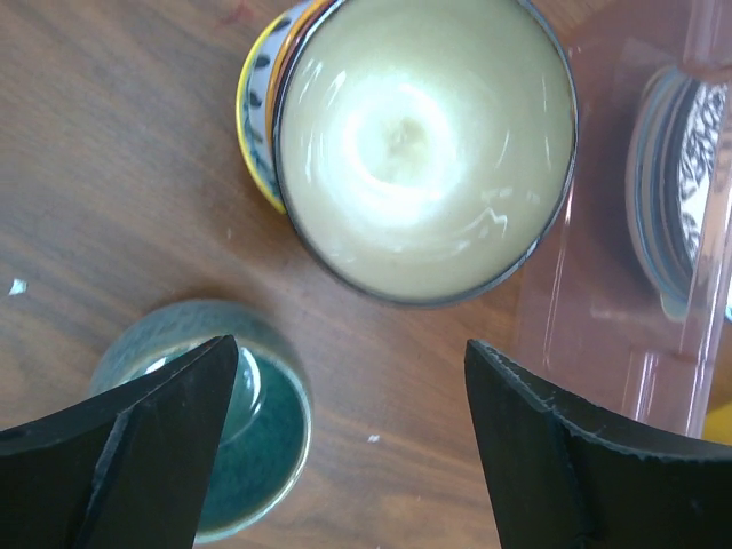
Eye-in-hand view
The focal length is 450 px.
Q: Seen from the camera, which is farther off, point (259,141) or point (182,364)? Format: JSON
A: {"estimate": "point (259,141)"}
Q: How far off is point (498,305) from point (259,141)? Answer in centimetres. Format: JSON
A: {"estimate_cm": 22.7}
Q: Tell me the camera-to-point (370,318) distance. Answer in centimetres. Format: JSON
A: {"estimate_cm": 30.7}
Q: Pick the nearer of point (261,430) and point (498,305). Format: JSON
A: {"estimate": "point (261,430)"}
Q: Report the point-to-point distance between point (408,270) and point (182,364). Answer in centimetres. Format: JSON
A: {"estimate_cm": 11.1}
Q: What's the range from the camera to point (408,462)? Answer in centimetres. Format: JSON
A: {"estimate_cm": 33.2}
